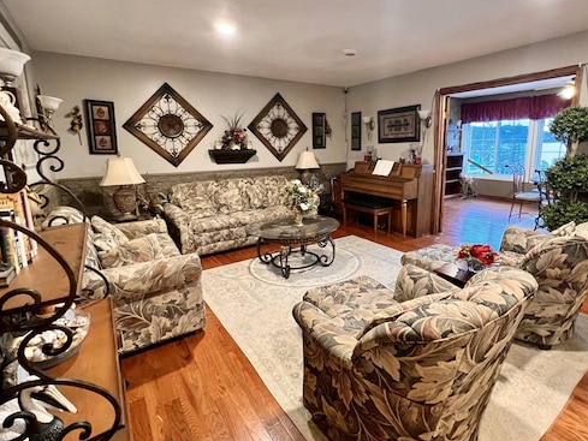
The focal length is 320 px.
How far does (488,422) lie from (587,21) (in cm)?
340

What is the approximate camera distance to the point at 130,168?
3959 mm

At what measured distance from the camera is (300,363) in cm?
215

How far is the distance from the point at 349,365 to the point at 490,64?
13.3 feet

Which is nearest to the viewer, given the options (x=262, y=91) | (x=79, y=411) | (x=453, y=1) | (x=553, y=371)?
(x=79, y=411)

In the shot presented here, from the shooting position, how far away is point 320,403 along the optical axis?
161 cm

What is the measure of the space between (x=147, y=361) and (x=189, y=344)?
0.91ft

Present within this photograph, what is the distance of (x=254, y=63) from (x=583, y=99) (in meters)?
3.74

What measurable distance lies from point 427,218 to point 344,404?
3.89 metres

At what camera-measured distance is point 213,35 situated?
10.2ft

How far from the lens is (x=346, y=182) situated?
5433 millimetres

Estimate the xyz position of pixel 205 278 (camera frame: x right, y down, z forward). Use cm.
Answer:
(-92, 60, 356)

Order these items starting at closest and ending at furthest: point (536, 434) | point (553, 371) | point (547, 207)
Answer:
point (536, 434)
point (553, 371)
point (547, 207)

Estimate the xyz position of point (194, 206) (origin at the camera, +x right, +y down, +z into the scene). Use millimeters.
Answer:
(-1356, -220, 4619)

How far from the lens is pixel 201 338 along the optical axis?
2537 mm

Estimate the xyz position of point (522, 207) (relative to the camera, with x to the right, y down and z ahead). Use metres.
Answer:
(5.11, -0.31, 6.66)

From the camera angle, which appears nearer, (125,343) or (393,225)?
(125,343)

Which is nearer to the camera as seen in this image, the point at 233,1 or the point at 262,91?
the point at 233,1

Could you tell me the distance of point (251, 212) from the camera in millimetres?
4623

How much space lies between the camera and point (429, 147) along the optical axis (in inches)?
180

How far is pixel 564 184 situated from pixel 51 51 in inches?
222

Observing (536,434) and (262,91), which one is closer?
(536,434)

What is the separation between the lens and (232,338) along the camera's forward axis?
250cm
